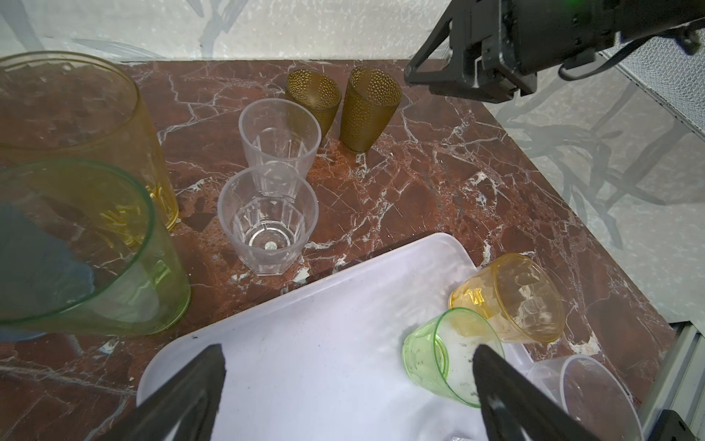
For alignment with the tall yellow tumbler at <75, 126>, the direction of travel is left.
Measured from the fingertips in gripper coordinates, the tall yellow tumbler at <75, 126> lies 7.9 inches to the left, 2.5 inches up and 5.0 inches forward.
